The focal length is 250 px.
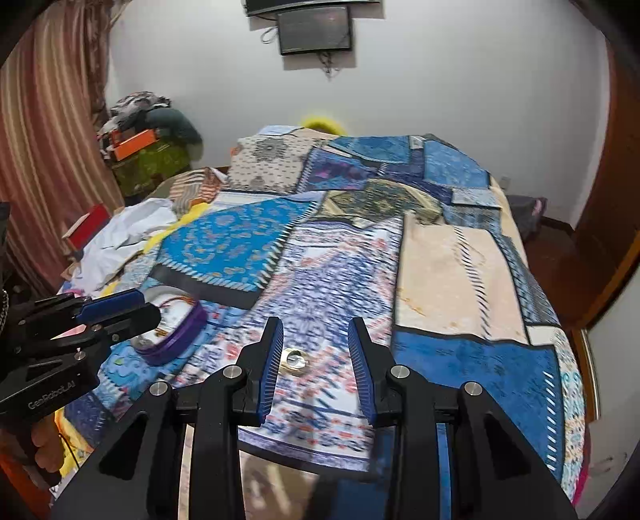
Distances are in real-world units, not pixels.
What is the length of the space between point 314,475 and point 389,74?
1531mm

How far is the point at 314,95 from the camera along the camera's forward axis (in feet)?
3.938

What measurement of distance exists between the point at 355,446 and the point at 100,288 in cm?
82.2

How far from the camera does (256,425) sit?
0.211 ft

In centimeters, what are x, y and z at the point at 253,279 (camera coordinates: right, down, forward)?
(-7.7, 2.0, 32.1)

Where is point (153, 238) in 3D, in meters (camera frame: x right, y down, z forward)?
(-0.377, -0.062, 0.501)

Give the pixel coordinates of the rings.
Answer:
(294,360)

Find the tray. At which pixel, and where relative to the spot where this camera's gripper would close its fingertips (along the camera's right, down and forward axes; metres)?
[180,338], offset (-0.145, 0.044, 0.106)

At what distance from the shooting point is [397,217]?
1.062 feet

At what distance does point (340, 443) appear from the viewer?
12.8 cm

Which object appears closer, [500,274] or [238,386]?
[238,386]

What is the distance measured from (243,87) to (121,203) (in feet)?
4.004

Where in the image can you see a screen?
[315, 29]

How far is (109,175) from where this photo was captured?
1.253 metres

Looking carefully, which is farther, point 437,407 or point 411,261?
point 411,261

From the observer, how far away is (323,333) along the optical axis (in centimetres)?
20.8

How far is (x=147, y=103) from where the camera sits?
3.664ft

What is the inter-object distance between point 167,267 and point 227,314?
0.143m

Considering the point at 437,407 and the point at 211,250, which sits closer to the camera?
the point at 437,407

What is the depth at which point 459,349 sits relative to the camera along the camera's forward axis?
0.181 meters
